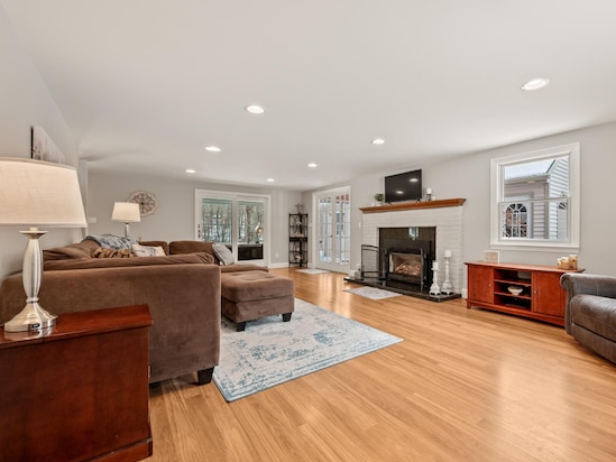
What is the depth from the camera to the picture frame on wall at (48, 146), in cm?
215.3
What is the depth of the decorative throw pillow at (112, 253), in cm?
237.4
